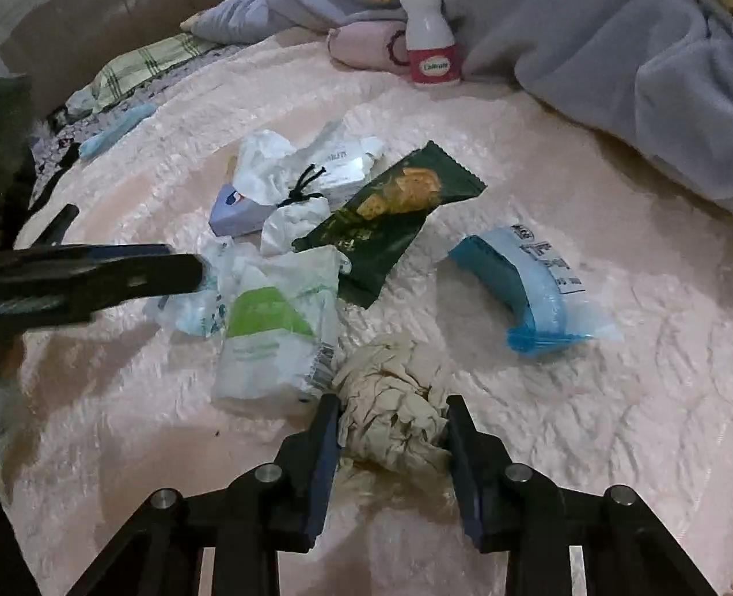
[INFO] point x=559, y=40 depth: 17.0 centimeters
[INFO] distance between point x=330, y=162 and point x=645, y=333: 18.1 centimeters
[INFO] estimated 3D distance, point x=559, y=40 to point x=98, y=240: 42.6 centimeters
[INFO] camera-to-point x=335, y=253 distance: 16.4 centimeters
